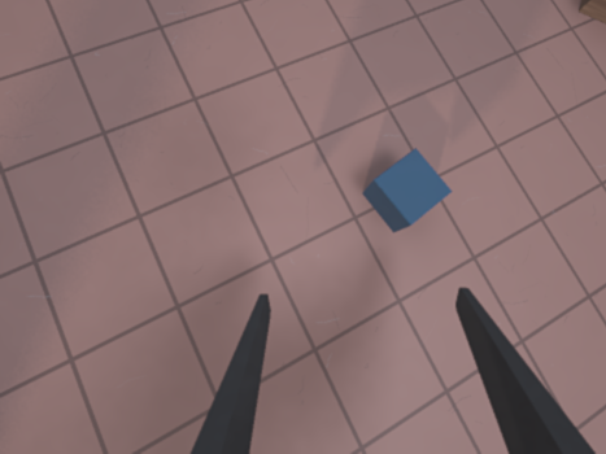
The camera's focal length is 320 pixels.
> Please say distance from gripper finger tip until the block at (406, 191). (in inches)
2.4
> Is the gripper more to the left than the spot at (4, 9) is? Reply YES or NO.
NO
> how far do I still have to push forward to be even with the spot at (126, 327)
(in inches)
0.7
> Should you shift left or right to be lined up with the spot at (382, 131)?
right
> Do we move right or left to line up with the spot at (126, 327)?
left
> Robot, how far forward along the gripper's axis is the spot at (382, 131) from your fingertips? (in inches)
4.1
